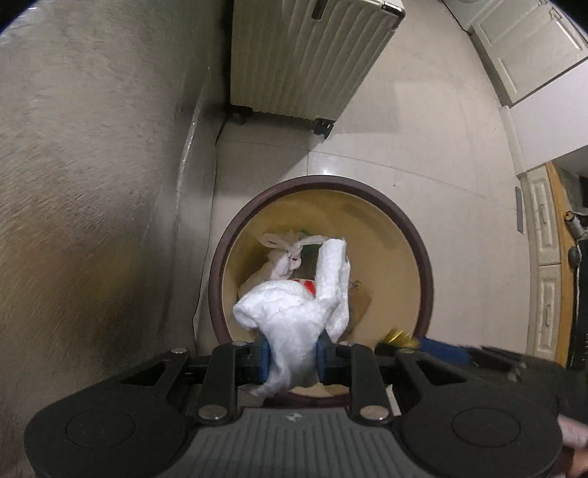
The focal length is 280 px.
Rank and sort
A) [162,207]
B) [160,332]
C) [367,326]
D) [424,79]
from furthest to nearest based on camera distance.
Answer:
1. [424,79]
2. [367,326]
3. [160,332]
4. [162,207]

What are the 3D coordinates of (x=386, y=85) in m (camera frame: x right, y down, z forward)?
(0.393, -0.765, 0.913)

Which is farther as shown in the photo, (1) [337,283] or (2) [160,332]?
(2) [160,332]

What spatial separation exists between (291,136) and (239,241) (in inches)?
26.10

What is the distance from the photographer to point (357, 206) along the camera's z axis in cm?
31.8

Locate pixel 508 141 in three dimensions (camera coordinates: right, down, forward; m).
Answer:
(1.210, -0.716, 1.052)

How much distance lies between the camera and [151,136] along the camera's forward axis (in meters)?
0.231

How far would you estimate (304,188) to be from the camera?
285mm

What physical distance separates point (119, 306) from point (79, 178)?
12.8 cm

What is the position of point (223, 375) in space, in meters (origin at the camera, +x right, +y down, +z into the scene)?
(-0.022, 0.034, 0.081)

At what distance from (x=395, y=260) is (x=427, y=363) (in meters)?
0.267

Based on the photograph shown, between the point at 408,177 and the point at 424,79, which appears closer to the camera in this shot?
the point at 408,177

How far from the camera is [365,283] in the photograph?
42.1cm

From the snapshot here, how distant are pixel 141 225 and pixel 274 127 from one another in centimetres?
69.9

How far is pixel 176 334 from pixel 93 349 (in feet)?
1.003

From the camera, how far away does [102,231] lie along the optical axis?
6.62 inches

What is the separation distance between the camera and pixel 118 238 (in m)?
0.199

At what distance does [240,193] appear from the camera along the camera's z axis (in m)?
0.773

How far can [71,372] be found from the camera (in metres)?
0.122

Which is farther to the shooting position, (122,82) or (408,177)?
(408,177)

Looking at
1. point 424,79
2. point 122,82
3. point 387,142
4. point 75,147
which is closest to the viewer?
point 75,147

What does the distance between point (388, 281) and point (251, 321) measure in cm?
26.8

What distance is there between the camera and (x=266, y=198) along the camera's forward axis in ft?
0.872
